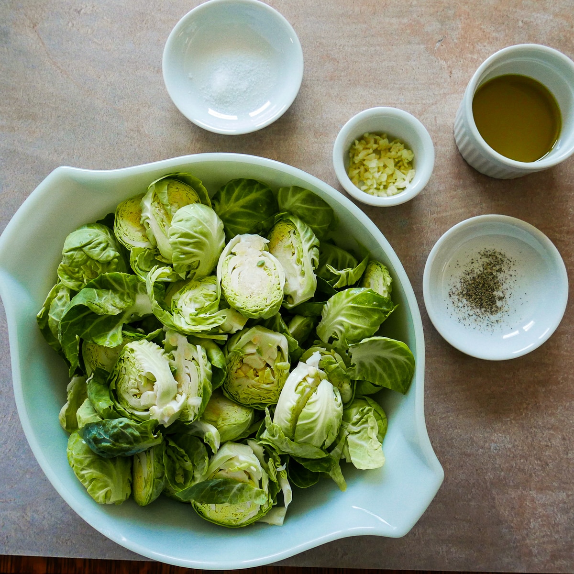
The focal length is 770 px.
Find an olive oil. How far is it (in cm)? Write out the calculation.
Position in the image: (517, 116)
Endpoints: (481, 85), (551, 147)
Size in the image = sqrt((551 - 481)**2 + (147 - 85)**2) = 94 px
Actual size ~ 5.3 cm
Depth = focal length * actual size / size in the image = 770 * 5.3 / 94 = 43.4 cm
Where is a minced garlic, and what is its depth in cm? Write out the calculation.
Position in the image: (380, 165)
Endpoints: (349, 150), (411, 180)
Size in the image = sqrt((411 - 349)**2 + (180 - 150)**2) = 69 px
Actual size ~ 3.8 cm
Depth = focal length * actual size / size in the image = 770 * 3.8 / 69 = 42.4 cm
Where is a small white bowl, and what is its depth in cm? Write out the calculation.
Position in the image: (520, 287)
Endpoints: (438, 239), (551, 333)
Size in the image = sqrt((551 - 438)**2 + (333 - 239)**2) = 147 px
Actual size ~ 8.3 cm
Depth = focal length * actual size / size in the image = 770 * 8.3 / 147 = 43.5 cm
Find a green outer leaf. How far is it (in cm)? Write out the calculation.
Position in the image: (102, 312)
Endpoints: (62, 347), (141, 281)
Size in the image = sqrt((141 - 62)**2 + (347 - 281)**2) = 103 px
Actual size ~ 5.0 cm
Depth = focal length * actual size / size in the image = 770 * 5.0 / 103 = 37.4 cm
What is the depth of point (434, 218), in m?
0.44
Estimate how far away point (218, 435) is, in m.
0.38
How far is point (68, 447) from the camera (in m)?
0.38
